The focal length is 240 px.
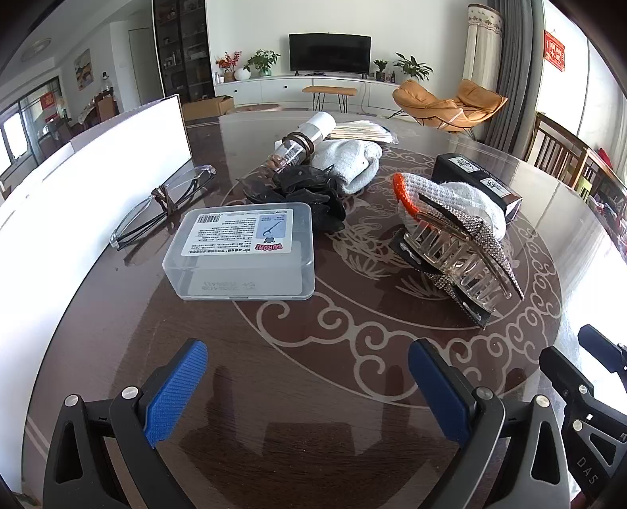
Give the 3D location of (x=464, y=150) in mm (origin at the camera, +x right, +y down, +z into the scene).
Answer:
(296, -209, 385)

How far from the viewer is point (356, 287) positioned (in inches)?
6.31

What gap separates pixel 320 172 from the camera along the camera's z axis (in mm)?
200

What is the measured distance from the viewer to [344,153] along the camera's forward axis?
0.752ft

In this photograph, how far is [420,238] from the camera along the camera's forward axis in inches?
5.66

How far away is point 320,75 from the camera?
2.16 meters

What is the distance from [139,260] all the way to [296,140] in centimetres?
19.1

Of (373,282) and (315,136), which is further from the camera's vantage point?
(315,136)

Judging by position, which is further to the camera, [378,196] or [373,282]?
[378,196]

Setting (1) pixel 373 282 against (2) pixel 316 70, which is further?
(2) pixel 316 70

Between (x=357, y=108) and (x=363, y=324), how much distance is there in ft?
9.00

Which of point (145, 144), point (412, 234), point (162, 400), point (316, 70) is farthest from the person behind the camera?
point (316, 70)

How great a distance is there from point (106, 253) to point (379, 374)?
0.26 m

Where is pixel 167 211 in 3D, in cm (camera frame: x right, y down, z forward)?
(-14.6, -4.6, 21.3)

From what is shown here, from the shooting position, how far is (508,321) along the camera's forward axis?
0.456ft

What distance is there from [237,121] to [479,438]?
56.7 centimetres

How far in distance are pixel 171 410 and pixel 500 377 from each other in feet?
0.60

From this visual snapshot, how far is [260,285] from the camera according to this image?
14.5cm

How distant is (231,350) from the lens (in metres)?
0.13

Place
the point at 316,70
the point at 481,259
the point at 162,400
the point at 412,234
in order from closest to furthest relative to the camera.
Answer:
the point at 162,400 → the point at 481,259 → the point at 412,234 → the point at 316,70

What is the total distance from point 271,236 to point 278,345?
0.07 meters

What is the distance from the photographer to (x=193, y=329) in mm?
137

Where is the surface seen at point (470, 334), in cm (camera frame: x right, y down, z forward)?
(10.6, 5.2, 13.4)
